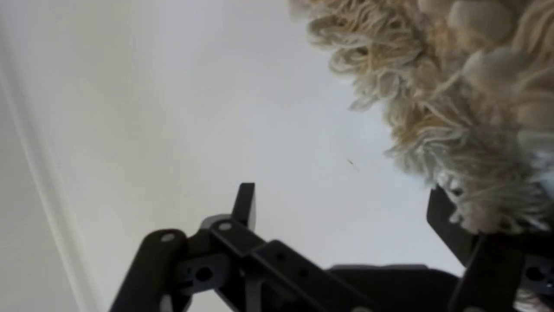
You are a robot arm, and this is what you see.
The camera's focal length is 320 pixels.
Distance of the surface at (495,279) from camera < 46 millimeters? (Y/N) N
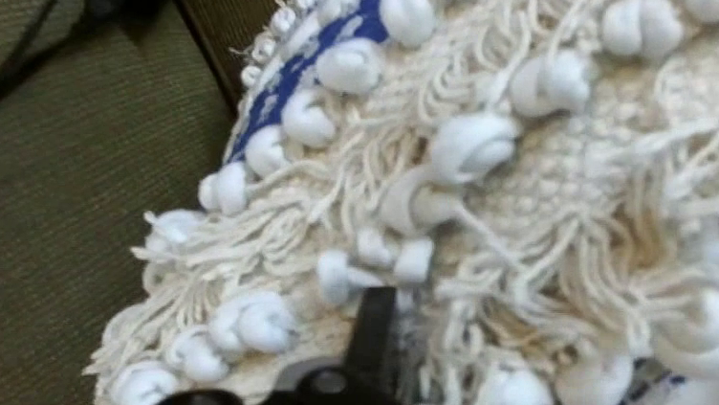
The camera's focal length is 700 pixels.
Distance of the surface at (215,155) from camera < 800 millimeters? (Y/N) Y
